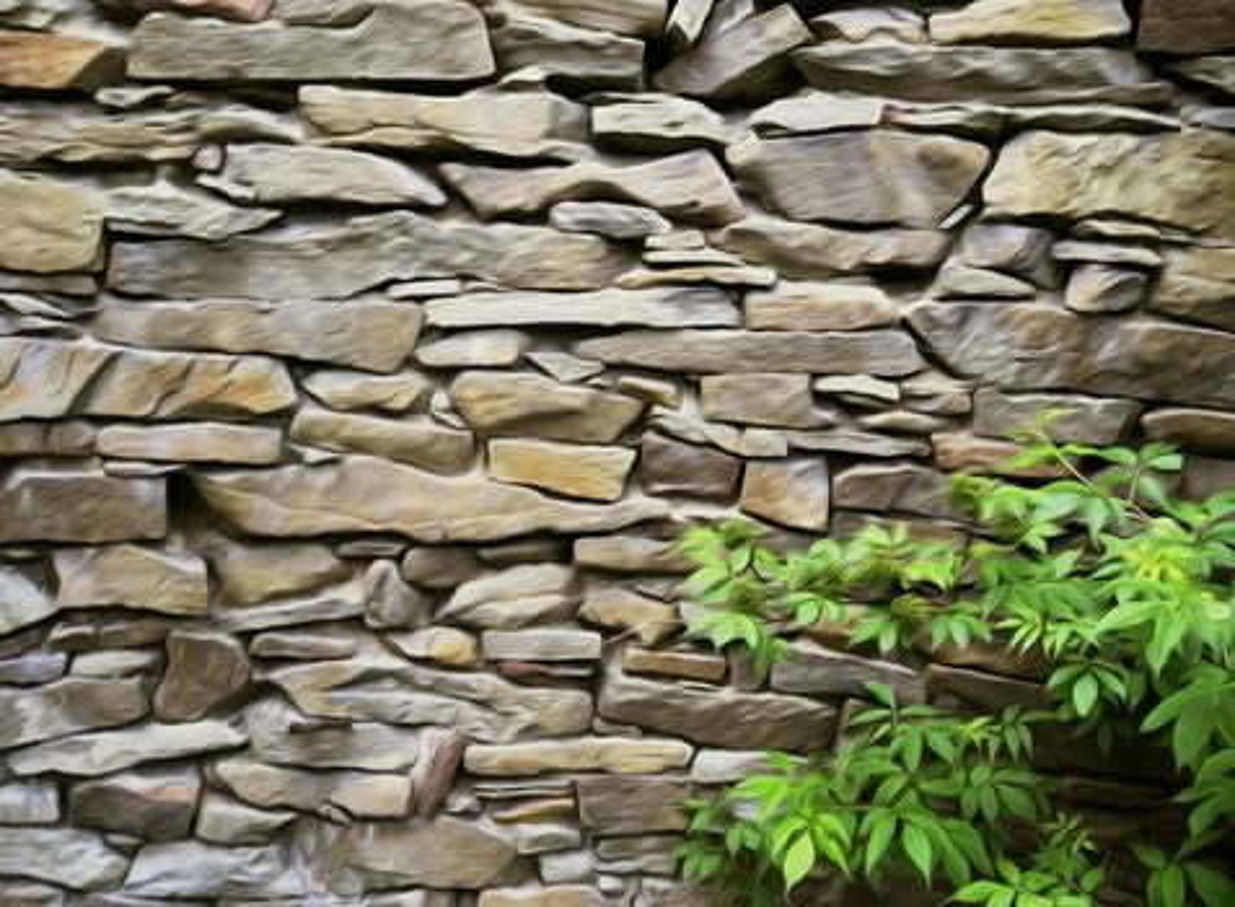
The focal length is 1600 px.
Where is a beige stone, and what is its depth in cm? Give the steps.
Position in the image: (604, 182)
Edges: (444, 177), (731, 187)
Apparent span = √((731 − 444)² + (187 − 177)²) = 287 px
Physical span ≈ 31.4 cm
Distance from the camera = focal length × physical span ÷ apparent span = 1600 × 31.4 ÷ 287 = 175.1 cm
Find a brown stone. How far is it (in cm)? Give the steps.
Position in the image: (138, 802)
Edges: (71, 804), (198, 796)
Apparent span = √((198 − 71)² + (804 − 796)²) = 127 px
Physical span ≈ 14.4 cm
Distance from the camera = focal length × physical span ÷ apparent span = 1600 × 14.4 ÷ 127 = 181.4 cm
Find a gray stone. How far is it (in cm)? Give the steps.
Position in the image: (363, 260)
Edges: (110, 270), (622, 255)
Apparent span = √((622 − 110)² + (270 − 255)²) = 512 px
Physical span ≈ 56.3 cm
Distance from the camera = focal length × physical span ÷ apparent span = 1600 × 56.3 ÷ 512 = 175.9 cm
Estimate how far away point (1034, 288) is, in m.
1.761
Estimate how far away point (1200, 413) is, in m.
1.752
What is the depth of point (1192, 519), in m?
1.635
